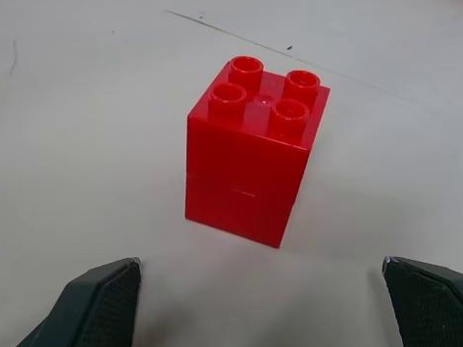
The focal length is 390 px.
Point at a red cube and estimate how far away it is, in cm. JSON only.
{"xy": [254, 148], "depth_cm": 9.1}
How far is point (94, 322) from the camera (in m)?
0.067
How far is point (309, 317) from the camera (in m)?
0.101
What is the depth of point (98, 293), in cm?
7.2
